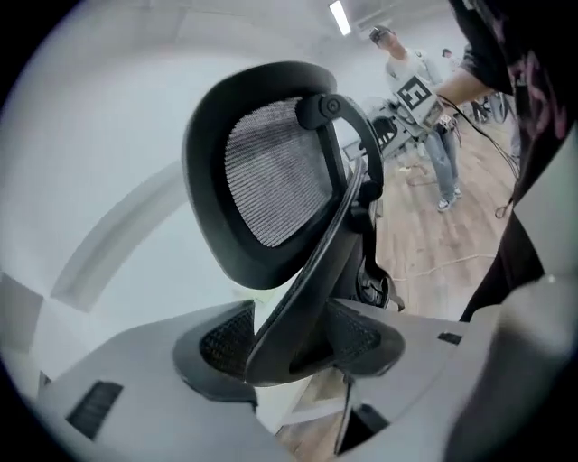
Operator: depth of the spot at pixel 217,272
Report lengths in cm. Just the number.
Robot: 77.2
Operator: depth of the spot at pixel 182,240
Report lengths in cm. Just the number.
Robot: 67.5
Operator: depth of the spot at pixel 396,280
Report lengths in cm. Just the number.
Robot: 91.3
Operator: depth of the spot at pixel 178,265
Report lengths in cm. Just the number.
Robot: 63.1
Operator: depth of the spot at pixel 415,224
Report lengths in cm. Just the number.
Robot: 107.2
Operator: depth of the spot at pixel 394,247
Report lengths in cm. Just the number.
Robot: 112.2
